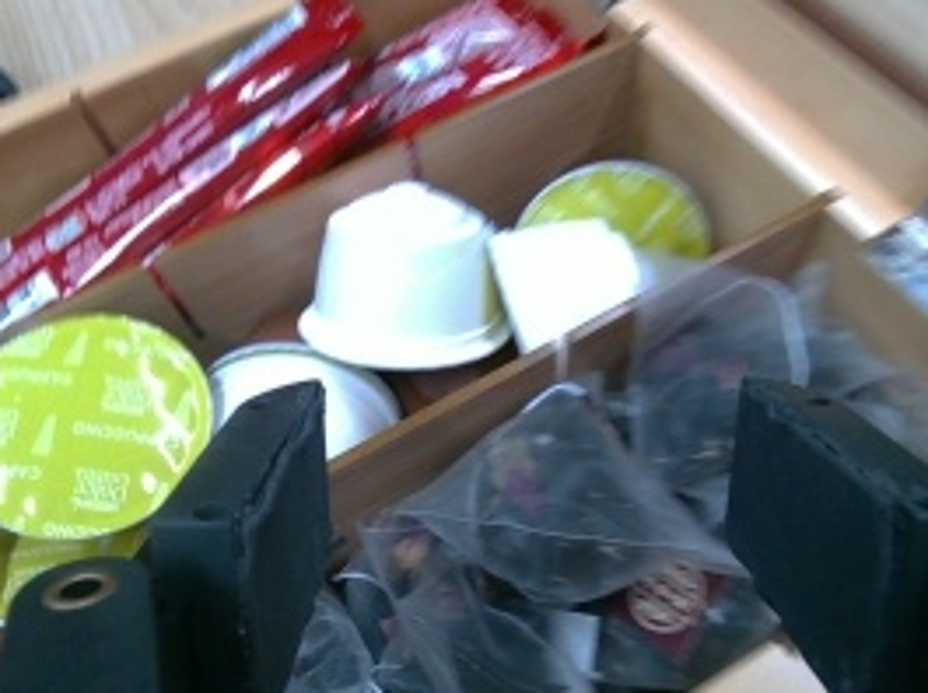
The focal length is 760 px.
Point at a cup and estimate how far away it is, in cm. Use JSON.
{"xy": [407, 306], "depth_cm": 17.1}
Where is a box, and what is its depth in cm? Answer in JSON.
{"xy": [719, 92], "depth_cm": 18.5}
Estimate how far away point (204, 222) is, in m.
0.195
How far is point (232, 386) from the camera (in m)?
0.174
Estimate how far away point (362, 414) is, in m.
0.177
